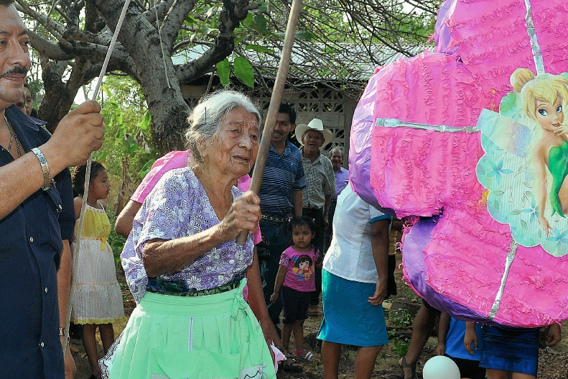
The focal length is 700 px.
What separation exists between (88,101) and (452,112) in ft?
4.06

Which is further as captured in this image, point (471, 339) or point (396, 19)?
point (396, 19)

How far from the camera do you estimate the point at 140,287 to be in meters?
2.17

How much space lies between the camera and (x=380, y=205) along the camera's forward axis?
92.3 inches

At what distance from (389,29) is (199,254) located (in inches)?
112

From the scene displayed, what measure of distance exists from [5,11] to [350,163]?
3.87ft

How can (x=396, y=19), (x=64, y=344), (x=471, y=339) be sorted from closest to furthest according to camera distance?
(x=64, y=344)
(x=471, y=339)
(x=396, y=19)

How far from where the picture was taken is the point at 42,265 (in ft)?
5.64

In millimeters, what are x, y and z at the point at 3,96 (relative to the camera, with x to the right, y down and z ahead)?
(-644, -212, 1641)

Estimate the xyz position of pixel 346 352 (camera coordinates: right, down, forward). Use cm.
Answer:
(48, 126, 538)

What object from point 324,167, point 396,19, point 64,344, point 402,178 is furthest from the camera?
point 324,167

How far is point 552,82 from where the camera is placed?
2.41m

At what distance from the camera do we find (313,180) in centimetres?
621

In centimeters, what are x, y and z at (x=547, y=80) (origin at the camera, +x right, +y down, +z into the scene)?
(90, -37, 241)

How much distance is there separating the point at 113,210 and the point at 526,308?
6.31 m

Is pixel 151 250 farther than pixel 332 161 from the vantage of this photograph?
No

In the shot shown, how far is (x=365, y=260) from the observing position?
3884mm

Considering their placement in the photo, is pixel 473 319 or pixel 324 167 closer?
pixel 473 319

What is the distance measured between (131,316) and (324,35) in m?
3.26

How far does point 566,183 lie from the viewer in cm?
241

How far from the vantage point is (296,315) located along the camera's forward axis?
506 centimetres

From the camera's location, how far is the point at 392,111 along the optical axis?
230cm

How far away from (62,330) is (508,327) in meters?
2.03
